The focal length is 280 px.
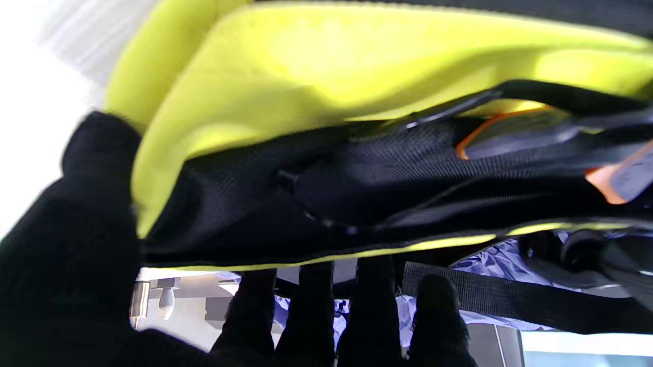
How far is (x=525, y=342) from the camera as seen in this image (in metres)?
0.391
